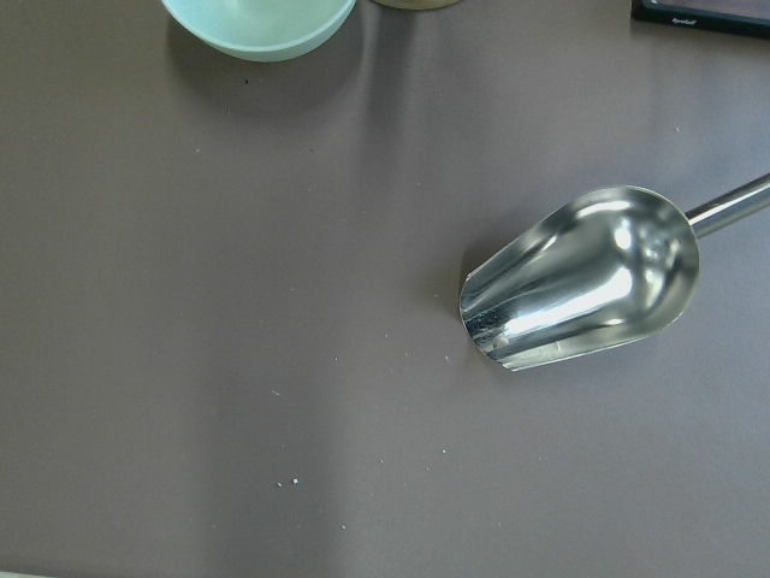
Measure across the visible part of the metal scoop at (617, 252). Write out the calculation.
Actual size ≈ 9.7 cm
Edge pixels: (597, 191), (645, 336)
Size in pixels = sqrt((645 - 597)^2 + (336 - 191)^2) = 153 px
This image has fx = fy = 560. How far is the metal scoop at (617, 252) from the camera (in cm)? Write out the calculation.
Distance = focal length * actual size / size in pixels = 560 * 9.7 / 153 = 35.5 cm
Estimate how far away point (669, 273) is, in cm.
34.7
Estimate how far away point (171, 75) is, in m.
0.385
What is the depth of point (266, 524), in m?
0.374
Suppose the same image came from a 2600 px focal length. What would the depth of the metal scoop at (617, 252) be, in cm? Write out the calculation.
Distance = focal length * actual size / size in pixels = 2600 * 9.7 / 153 = 164.8 cm
